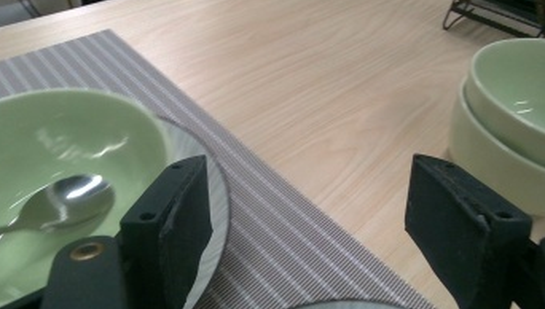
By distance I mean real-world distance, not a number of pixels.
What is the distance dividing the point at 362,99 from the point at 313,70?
2.40 inches

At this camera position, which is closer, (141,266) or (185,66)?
(141,266)

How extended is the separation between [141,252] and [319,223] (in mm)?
176

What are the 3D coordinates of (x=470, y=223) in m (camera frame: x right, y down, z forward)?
(0.036, 0.013, 0.062)

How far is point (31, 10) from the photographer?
127.9 cm

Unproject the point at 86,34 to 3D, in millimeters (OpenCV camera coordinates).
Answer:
(-200, -130, 373)

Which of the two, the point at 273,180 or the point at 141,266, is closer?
the point at 141,266

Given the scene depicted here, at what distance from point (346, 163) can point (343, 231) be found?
6.2 cm

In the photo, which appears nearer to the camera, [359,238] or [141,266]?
[141,266]

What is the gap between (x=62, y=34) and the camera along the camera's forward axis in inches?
14.57

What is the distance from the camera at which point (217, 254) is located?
7.07 inches

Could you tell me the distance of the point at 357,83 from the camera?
1.129 feet

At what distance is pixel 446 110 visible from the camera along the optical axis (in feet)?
1.06

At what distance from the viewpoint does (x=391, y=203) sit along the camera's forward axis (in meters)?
0.25

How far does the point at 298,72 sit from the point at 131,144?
20.2 cm

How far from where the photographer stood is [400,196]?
251 millimetres

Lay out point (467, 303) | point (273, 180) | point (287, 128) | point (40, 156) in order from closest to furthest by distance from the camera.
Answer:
point (467, 303) → point (40, 156) → point (273, 180) → point (287, 128)

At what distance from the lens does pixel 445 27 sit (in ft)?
1.43

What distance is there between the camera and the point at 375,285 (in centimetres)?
20.4

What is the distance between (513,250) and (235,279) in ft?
0.54

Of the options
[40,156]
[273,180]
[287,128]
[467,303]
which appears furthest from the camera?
[287,128]

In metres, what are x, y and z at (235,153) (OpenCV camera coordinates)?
(-0.029, -0.001, 0.269)

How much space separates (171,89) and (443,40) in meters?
0.33
